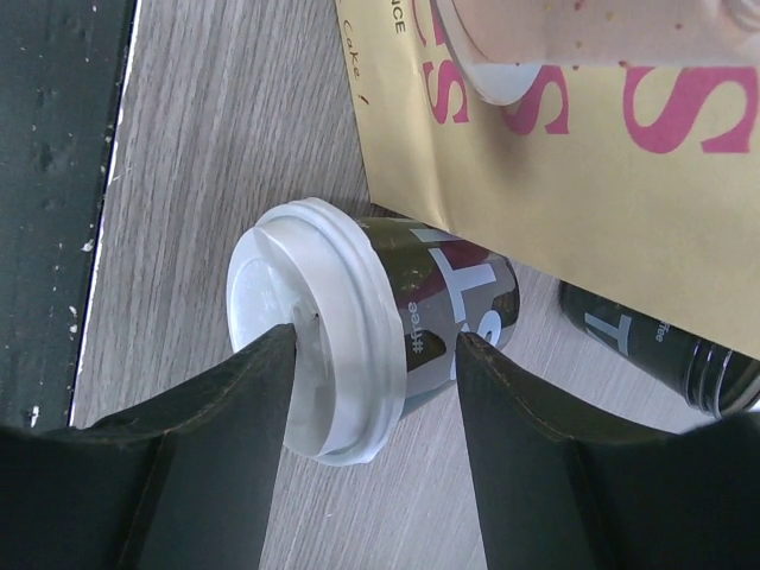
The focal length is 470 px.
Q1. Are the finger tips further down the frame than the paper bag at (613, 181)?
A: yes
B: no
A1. A: yes

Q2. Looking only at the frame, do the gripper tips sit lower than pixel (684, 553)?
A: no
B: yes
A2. A: no

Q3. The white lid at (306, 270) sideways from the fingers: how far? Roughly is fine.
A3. left by 2 cm

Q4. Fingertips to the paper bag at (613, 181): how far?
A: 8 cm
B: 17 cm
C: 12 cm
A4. A: 8 cm

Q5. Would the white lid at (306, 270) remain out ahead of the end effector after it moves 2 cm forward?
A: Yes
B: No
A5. B: No

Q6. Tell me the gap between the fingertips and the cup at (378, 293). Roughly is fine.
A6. 2 cm

